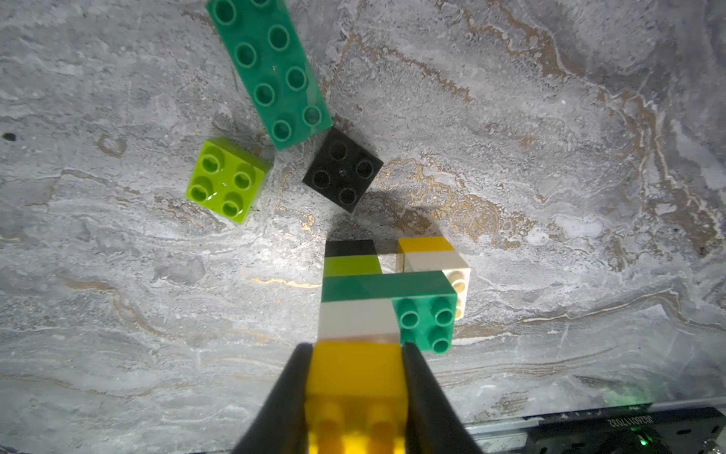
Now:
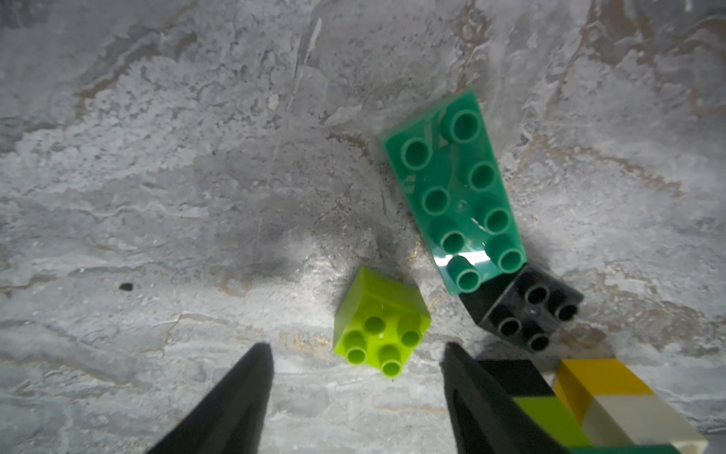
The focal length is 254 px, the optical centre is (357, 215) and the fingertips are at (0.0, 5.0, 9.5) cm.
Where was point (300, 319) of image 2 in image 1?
[172, 184]
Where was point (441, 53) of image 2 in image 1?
out of view
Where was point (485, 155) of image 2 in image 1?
[278, 20]
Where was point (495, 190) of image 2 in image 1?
[293, 51]
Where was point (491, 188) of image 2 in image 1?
[288, 48]
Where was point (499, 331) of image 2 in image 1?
[313, 181]
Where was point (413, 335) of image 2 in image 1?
[244, 179]
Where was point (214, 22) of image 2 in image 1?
out of view
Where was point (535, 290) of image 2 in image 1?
[336, 145]
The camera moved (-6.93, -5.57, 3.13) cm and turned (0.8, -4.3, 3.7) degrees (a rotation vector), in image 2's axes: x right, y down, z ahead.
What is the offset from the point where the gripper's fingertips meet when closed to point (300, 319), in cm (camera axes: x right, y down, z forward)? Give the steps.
In image 1: (172, 184)
Lens distortion: small, but non-square pixels can throw off triangulation
Depth ~ 12.5 cm
Right of the camera ~ -2.8 cm
Down from the camera ~ 4.8 cm
From the fingertips = (right, down, depth) - fingertips = (-2.8, 4.8, 12.5) - (0.0, 5.0, 9.5) = (-2.8, -0.2, 3.0) cm
Would the fingertips close on that exact spot? no
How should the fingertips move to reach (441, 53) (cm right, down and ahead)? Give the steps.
In image 1: out of view, so can't triangulate
Depth ~ 9.0 cm
Right of the camera ~ 3.0 cm
Down from the camera ~ -5.4 cm
From the fingertips = (right, down, depth) - fingertips = (3.0, -5.4, 9.0) - (0.0, 5.0, 9.5) = (3.0, -10.4, -0.5) cm
Would the fingertips close on that exact spot? no
